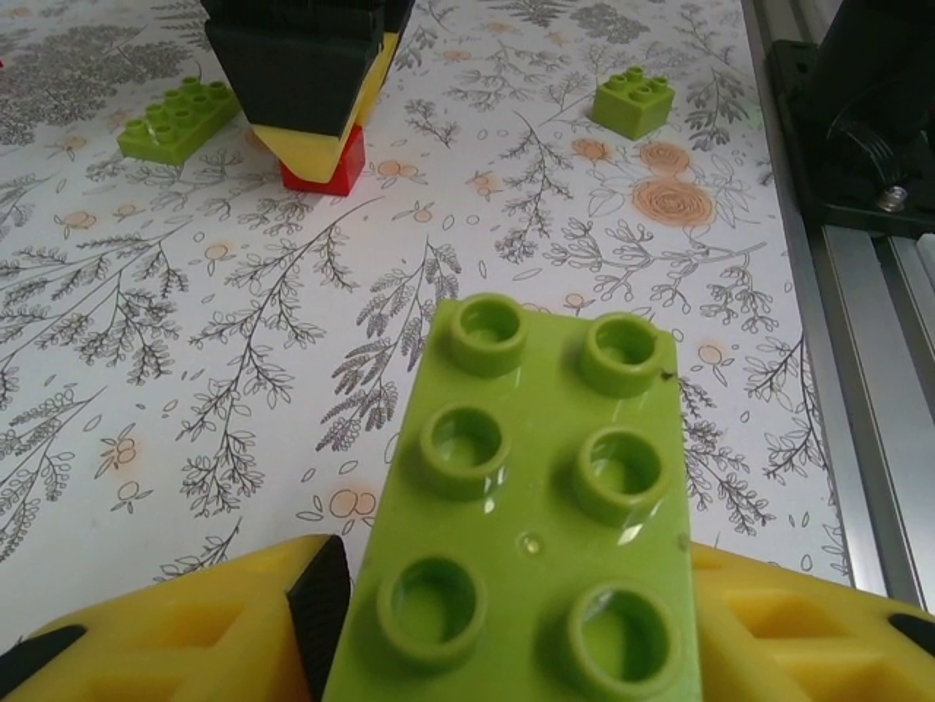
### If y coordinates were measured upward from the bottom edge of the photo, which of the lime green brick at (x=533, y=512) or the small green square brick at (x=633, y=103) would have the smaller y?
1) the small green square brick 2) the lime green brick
2)

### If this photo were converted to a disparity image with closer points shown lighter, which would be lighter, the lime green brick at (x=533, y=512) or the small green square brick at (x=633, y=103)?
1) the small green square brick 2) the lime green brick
2)

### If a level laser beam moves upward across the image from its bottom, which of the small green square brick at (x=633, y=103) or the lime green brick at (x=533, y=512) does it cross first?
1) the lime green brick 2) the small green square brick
1)

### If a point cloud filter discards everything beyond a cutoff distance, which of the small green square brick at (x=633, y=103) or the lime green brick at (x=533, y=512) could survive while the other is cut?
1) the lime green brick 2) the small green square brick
1)

